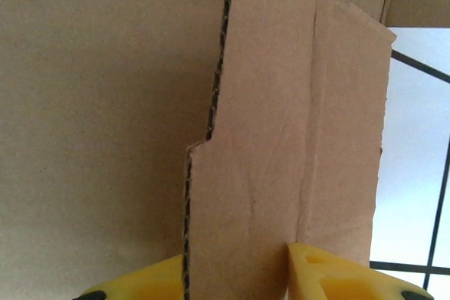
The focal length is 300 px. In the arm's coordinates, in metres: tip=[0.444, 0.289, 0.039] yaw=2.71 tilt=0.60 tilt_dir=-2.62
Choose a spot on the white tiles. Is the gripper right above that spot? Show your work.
White tiles: pixel (429, 153)
Going straight down, the gripper lands at: (251, 261)
Error right in the picture ≈ 0.109 m
Error up in the picture ≈ 0.031 m
Picture right, in the arm's axes = (cos(yaw), sin(yaw)) = (cos(2.71), sin(2.71)) = (-0.908, 0.418)
Picture up, in the arm's axes = (-sin(yaw), cos(yaw)) = (-0.418, -0.908)
Move = error right · picture right + error up · picture up = 0.109 · (-0.908, 0.418) + 0.031 · (-0.418, -0.908) = (-0.112, 0.017) m
New position = tip + move = (0.444, 0.289) + (-0.112, 0.017) = (0.332, 0.306) m
Distance to move = √((-0.112)² + 0.017²) = 0.113 m
Lined up (within 0.02 m)? 0.113 ≥ 0.02, so no
